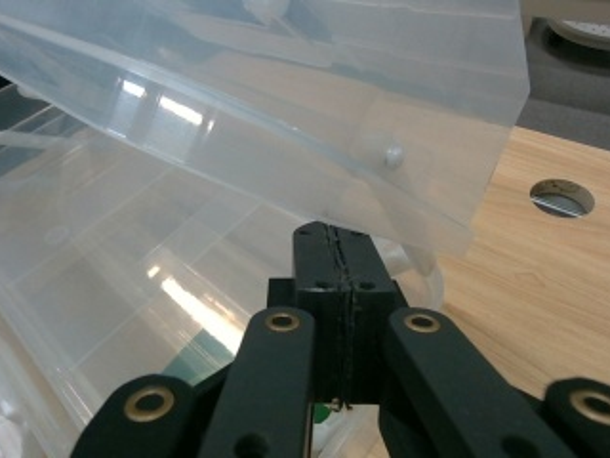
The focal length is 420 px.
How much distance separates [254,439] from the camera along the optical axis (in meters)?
0.05

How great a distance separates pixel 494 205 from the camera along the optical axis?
374 millimetres

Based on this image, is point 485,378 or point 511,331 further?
point 511,331

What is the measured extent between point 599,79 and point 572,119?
0.896ft

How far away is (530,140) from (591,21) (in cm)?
99.9

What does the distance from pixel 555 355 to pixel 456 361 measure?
264mm

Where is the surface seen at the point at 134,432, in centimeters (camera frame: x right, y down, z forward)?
(-2.1, 2.5, 5.1)

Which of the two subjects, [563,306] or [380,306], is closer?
[380,306]

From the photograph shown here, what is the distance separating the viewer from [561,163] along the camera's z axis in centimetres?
39.9

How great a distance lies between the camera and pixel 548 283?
31.3 cm

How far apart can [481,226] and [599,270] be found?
8.9 cm

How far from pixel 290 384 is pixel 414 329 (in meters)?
0.03

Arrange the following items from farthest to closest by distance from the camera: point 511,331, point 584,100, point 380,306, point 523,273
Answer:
point 584,100, point 523,273, point 511,331, point 380,306

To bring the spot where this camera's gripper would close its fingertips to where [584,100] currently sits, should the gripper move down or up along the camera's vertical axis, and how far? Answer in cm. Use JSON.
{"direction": "up", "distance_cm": 44.1}

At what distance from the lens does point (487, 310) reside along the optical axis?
30.5 centimetres

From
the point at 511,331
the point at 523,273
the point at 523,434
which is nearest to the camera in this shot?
the point at 523,434

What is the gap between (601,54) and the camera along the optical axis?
1.59m

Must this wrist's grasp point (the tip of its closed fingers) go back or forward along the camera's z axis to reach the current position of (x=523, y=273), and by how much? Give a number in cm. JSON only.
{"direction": "forward", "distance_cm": 20.9}

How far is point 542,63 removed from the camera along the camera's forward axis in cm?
160.3

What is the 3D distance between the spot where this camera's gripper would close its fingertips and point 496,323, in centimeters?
23.4

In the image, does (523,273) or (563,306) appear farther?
(523,273)

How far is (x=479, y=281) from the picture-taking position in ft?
1.06

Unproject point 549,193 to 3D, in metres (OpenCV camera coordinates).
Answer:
(0.219, -0.032, 0.376)

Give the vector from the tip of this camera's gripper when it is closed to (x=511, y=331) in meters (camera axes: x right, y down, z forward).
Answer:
(0.138, 0.065, 0.179)

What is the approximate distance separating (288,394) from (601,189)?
0.41 metres

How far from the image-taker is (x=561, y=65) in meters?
1.58

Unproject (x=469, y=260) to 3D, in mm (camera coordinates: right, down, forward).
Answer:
(132, 25, 336)
